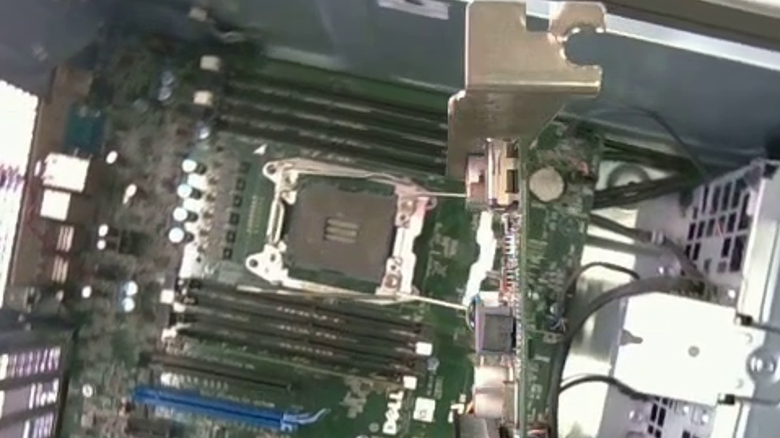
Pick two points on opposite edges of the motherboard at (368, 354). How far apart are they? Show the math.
Physical span ≈ 29.5 cm
Endpoints: (51, 286), (547, 393)
Apparent span = sqrt((547 - 51)^2 + (393 - 286)^2) = 507 px
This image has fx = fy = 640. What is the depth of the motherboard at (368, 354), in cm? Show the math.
Depth = focal length * physical span / apparent span = 640 * 29.5 / 507 = 37.2 cm
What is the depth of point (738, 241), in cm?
32.2
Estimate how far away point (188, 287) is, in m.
0.374
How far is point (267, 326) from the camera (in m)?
0.377
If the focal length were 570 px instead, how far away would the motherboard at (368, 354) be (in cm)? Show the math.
Depth = focal length * physical span / apparent span = 570 * 29.5 / 507 = 33.2 cm
